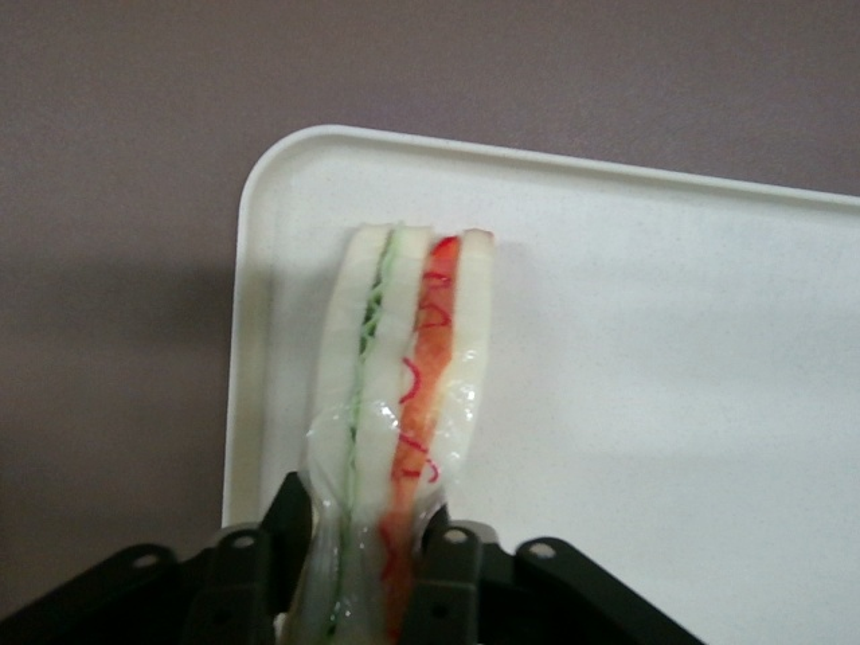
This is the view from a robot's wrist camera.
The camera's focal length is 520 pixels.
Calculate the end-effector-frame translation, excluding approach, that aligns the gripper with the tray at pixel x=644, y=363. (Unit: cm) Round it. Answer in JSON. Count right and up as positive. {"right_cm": 10, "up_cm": 3}
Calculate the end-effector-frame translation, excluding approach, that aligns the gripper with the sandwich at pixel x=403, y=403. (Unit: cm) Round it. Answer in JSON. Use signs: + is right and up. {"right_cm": 0, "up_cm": 4}
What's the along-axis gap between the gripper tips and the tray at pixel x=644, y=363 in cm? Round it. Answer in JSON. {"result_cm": 5}
